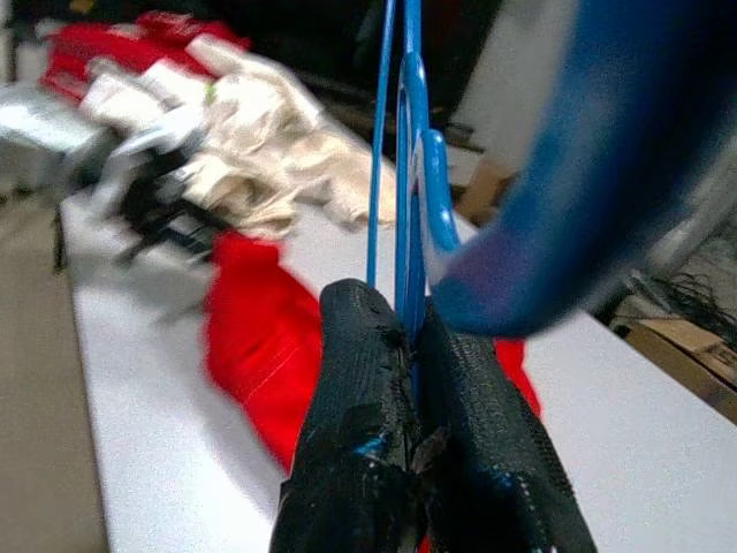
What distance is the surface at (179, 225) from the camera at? About 14.3 inches
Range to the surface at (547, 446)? About 2.4 inches
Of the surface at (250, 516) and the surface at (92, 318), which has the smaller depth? The surface at (250, 516)
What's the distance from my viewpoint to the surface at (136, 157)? About 12.4 inches
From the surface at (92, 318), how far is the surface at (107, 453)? About 5.2 inches
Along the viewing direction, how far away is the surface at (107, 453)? About 11.1 inches
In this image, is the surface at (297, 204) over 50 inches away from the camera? No
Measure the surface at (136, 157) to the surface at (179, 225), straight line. About 2.5 inches
